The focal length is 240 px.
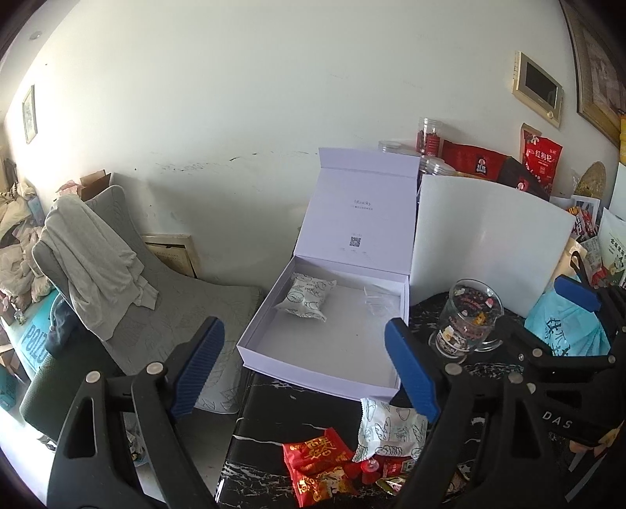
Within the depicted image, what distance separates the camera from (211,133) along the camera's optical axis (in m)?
0.609

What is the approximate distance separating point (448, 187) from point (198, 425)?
48.09 inches

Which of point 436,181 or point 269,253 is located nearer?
point 436,181

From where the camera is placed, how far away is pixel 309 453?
0.687 feet

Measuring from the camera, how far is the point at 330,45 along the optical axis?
42.6 cm

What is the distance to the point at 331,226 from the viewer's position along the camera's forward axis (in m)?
0.474

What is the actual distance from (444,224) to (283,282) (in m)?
0.296

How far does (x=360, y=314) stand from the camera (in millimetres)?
410

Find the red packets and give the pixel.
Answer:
[317, 462]

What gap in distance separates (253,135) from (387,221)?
42.8cm

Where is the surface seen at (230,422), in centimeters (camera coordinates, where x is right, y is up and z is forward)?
(-32.9, -74.6, 81.5)

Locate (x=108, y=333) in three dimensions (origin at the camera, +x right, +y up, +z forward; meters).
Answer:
(-0.586, -0.242, 0.502)

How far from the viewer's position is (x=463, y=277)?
40.5cm

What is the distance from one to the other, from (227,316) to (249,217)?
13.61 inches

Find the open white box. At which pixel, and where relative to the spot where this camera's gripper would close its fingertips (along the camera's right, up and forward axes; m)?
(313, 354), offset (0.012, -0.125, 0.219)

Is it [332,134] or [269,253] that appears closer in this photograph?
[332,134]

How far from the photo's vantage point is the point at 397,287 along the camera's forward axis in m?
0.428

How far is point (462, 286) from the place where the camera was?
1.012 feet

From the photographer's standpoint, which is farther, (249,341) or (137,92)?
(137,92)
